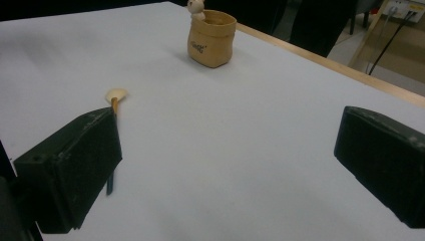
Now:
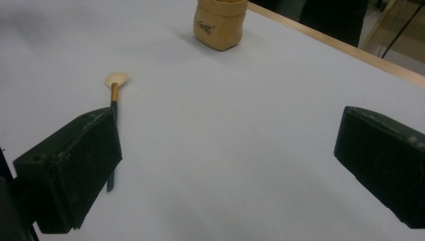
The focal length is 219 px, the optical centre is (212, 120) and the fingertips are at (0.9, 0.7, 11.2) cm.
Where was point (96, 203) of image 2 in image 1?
[96, 203]
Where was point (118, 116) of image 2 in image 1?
[117, 127]
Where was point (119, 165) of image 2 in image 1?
[119, 167]
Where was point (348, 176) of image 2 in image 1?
[344, 182]
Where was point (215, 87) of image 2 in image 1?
[207, 101]
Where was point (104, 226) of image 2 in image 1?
[103, 226]
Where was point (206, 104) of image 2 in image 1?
[200, 116]
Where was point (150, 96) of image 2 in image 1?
[147, 110]
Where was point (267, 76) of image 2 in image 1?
[255, 90]
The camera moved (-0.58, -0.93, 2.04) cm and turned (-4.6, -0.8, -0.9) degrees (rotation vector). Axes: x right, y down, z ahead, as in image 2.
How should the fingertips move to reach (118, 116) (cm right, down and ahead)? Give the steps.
Match in image 1: (117, 127)
Lens distortion: small
With the camera's turn undone = (117, 127) rotated by (4.6, 0.8, 0.9) degrees = (121, 108)
Parallax in y = 108 - 116 = -8 px, too small to triangulate
Estimated depth ≈ 24.3 cm
Right of the camera = (x - centre x) * depth / focal length = (118 - 212) * 24.3 / 219 = -10.4 cm
Down from the camera = (y - centre y) * depth / focal length = (116 - 120) * 24.3 / 219 = -0.4 cm
From the fingertips = (right, down, depth) - fingertips = (-10.4, -0.4, 24.3) - (0.9, 0.7, 11.2) = (-11.3, -1.1, 13.1) cm
Between the fingers? no
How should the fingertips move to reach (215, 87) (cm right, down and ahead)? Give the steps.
Match in image 1: (207, 101)
Lens distortion: small
With the camera's turn undone = (207, 101) rotated by (4.6, 0.8, 0.9) degrees = (210, 83)
Parallax in x = 210 - 215 = -5 px, too small to triangulate
Estimated depth ≈ 29.5 cm
Right of the camera = (x - centre x) * depth / focal length = (215 - 212) * 29.5 / 219 = 0.4 cm
Down from the camera = (y - centre y) * depth / focal length = (87 - 120) * 29.5 / 219 = -4.4 cm
From the fingertips = (right, down, depth) - fingertips = (0.4, -4.4, 29.5) - (0.9, 0.7, 11.2) = (-0.5, -5.1, 18.3) cm
Between the fingers? no
